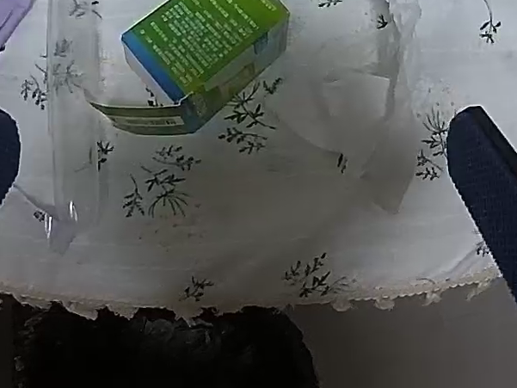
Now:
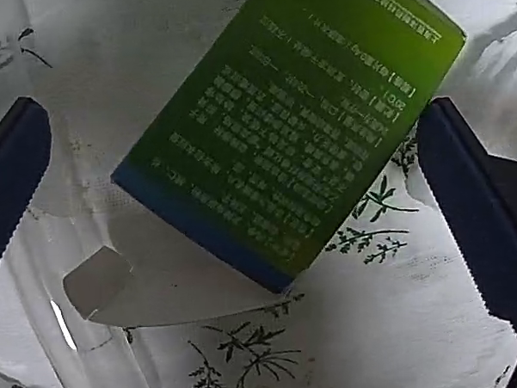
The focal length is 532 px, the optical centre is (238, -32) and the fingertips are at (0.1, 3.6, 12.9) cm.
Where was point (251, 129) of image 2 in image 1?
[184, 27]
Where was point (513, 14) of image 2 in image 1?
[349, 34]
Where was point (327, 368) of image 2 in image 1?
[206, 215]
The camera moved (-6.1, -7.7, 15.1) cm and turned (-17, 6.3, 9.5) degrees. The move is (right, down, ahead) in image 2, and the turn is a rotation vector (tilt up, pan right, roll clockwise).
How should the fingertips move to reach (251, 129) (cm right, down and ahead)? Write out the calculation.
Match in image 1: (184, 27)
Lens distortion: small
Without the rotation = (184, 27) rotated by (17, -6.3, -9.5) degrees = (121, -119)
Shift in y = -119 - 129 = -248 px
Pixels from centre = -119 - (-32) = -87 px
Depth = (focal length * move down - pixels from centre * move ahead) / shift = (532 * (-7.7) - (-87) * 15.1) / (-248) = (-4096.4 - (-1313.7)) / (-248) = -2782.7 / (-248) = 11.2 cm
Right of the camera = (x - centre x) * depth / focal length = (251 - 238) * 11.2 / 532 = 0.3 cm
Down from the camera = (y - centre y) * depth / focal length = (129 - (-32)) * 11.2 / 532 = 3.4 cm
Offset = (right, down, depth) - fingertips = (0.3, 3.4, 11.2) - (0.1, 3.6, 12.9) = (0.2, -0.2, -1.7) cm
Between the fingers? yes
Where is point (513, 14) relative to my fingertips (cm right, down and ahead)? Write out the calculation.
Match in image 1: (349, 34)
Lens distortion: too large to triangulate
Depth by eye ~ 16.4 cm
Right of the camera ~ 9.4 cm
Down from the camera ~ 1.6 cm
Offset = (right, down, depth) - fingertips = (9.4, 1.6, 16.4) - (0.1, 3.6, 12.9) = (9.3, -2.0, 3.5) cm
Between the fingers? no
